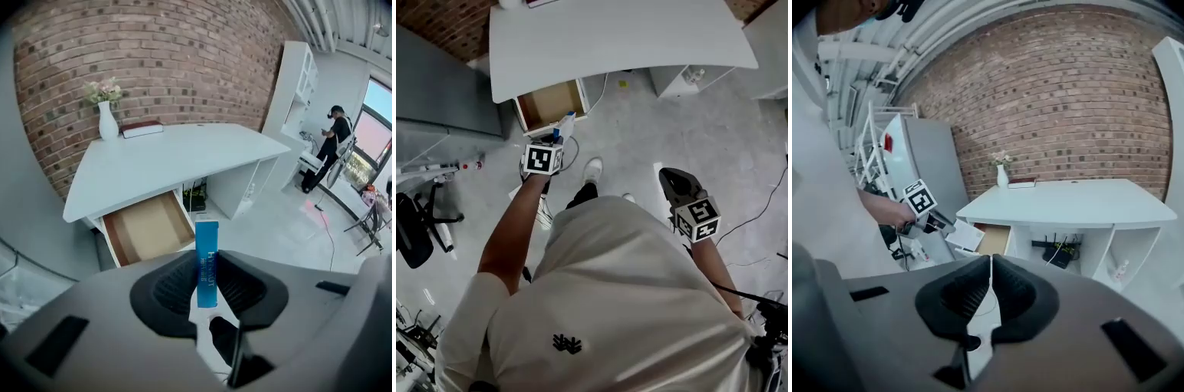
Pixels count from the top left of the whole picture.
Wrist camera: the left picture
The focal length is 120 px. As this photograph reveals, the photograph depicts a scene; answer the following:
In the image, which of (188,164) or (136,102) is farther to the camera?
(136,102)

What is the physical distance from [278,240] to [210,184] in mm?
986

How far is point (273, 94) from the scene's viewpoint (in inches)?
44.51

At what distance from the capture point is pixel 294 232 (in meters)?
1.089

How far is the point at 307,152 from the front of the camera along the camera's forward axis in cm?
121.2

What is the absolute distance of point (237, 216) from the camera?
48.87 inches

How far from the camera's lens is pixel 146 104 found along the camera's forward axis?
0.640m

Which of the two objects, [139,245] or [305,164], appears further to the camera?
[305,164]

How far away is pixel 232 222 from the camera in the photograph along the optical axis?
1.185 m

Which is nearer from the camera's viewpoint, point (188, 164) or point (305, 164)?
point (188, 164)

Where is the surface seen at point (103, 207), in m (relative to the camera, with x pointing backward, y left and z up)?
(-0.281, 0.255, -0.033)

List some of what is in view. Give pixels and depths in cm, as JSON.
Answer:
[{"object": "blue box", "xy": [207, 260], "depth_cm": 10.4}]

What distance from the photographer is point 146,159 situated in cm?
44.6

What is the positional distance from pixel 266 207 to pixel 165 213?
4.347 feet

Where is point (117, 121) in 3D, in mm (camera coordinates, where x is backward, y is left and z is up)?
(-611, 518, 478)

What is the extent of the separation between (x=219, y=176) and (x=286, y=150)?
64.1 centimetres

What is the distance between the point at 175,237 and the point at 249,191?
983mm

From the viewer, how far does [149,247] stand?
0.484m
